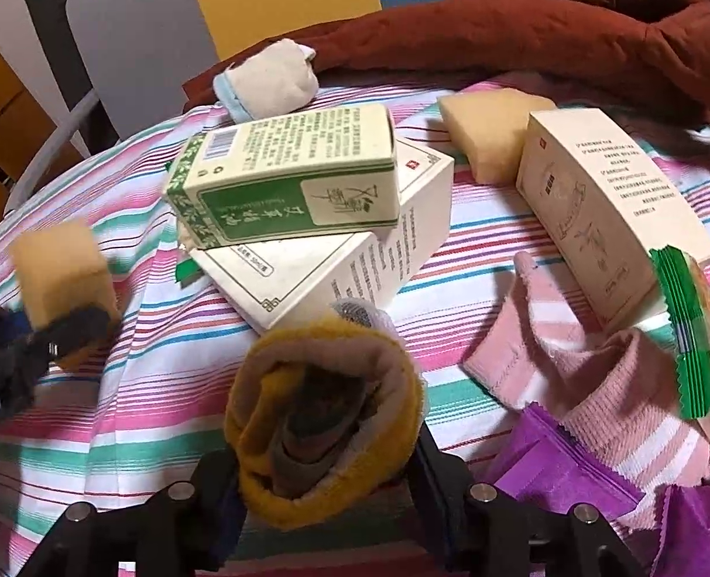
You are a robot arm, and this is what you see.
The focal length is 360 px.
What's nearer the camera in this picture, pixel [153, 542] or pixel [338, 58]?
Pixel [153, 542].

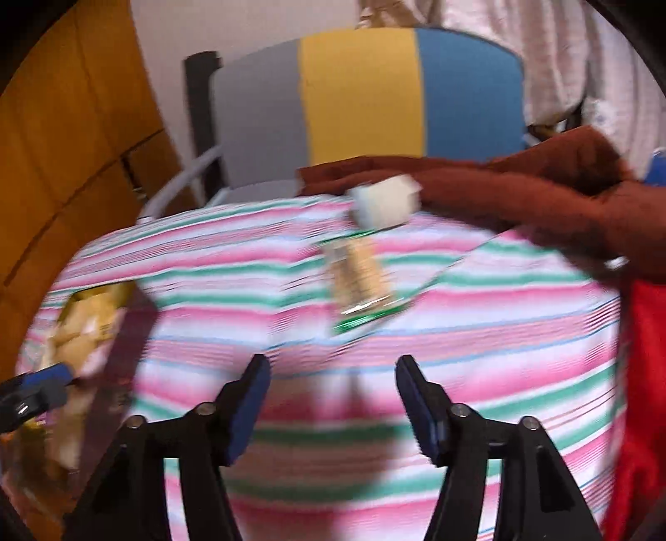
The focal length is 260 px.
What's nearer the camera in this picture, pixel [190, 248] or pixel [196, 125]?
Pixel [190, 248].

